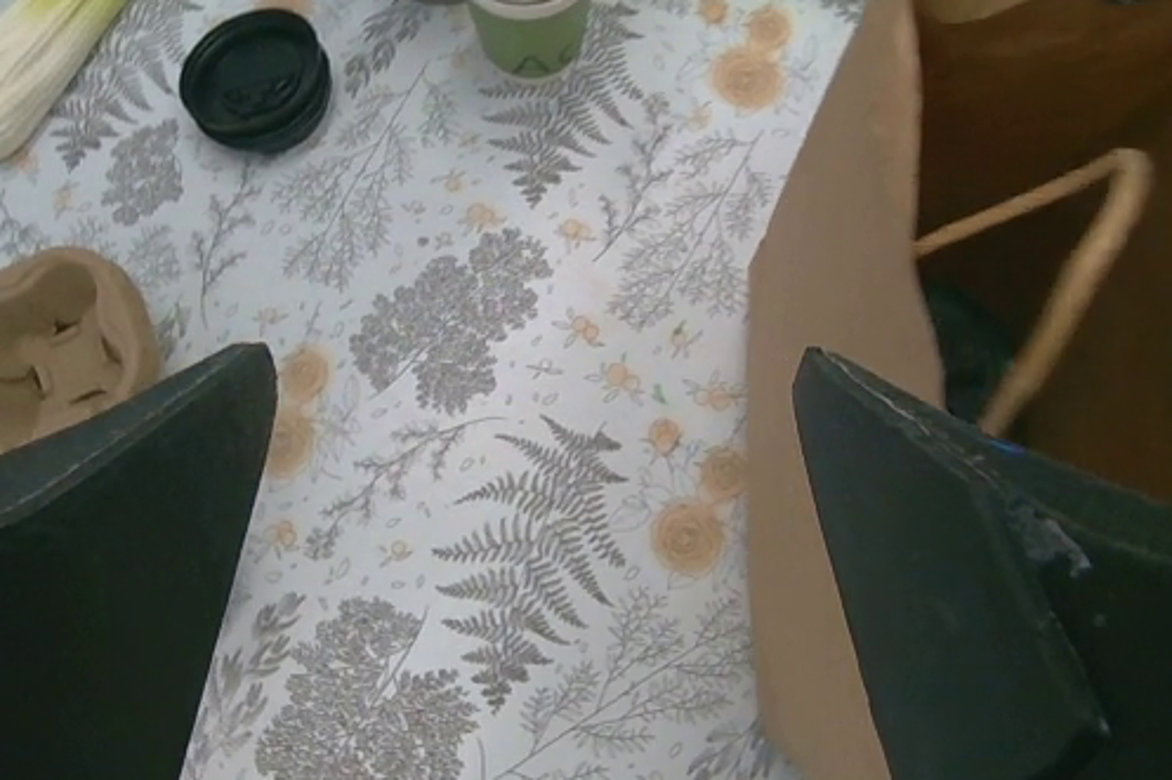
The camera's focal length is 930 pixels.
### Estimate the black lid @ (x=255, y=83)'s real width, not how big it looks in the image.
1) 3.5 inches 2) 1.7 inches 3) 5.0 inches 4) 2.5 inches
1

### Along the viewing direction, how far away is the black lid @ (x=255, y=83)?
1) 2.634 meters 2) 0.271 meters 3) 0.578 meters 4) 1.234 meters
3

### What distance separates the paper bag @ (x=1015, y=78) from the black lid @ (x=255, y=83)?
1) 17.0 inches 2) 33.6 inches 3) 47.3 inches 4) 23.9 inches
1

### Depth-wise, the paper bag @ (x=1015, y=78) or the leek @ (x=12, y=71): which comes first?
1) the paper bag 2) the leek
1

